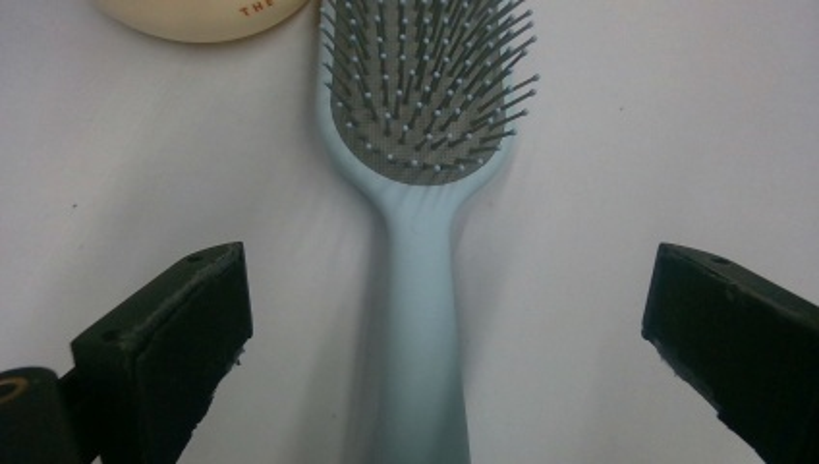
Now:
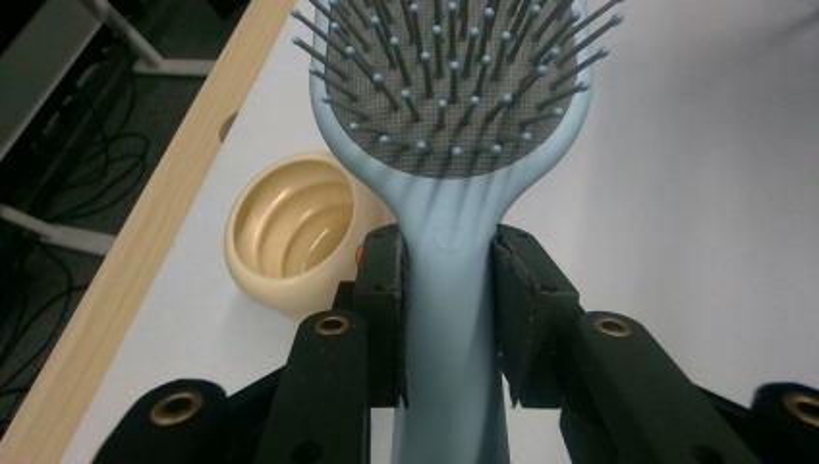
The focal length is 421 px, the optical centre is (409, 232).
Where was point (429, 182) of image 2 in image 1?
moved
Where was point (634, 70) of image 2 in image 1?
out of view
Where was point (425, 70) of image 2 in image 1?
moved
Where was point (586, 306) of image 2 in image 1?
[595, 77]
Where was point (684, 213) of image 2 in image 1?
out of view
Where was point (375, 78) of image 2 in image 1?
moved
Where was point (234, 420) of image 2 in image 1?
on the gripper
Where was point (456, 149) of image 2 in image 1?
moved
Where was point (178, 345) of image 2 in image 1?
out of view
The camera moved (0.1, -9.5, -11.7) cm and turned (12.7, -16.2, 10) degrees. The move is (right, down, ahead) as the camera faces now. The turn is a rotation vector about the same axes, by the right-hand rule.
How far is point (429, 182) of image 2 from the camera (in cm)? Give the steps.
In image 1: it moved, so can't triangulate
Estimated depth ≈ 9.3 cm
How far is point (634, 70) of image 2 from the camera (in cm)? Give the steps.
In image 1: out of view, so can't triangulate
Estimated depth ≈ 34.7 cm
